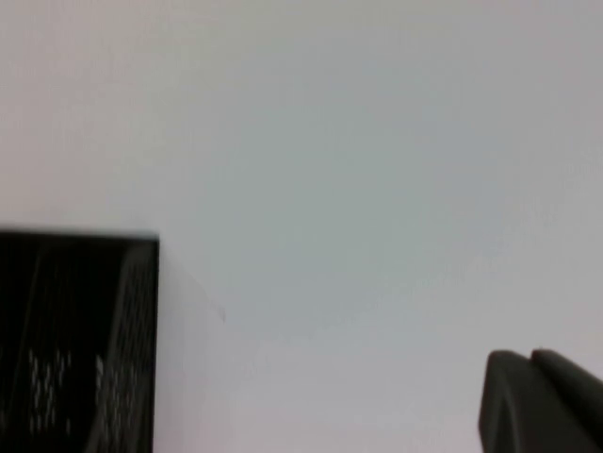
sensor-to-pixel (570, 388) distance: 10 centimeters.
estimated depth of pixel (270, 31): 53 centimeters.
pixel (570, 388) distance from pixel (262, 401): 51 centimeters.
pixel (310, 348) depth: 57 centimeters.
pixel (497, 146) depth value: 54 centimeters.
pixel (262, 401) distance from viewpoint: 58 centimeters.
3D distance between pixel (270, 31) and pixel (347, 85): 9 centimeters.
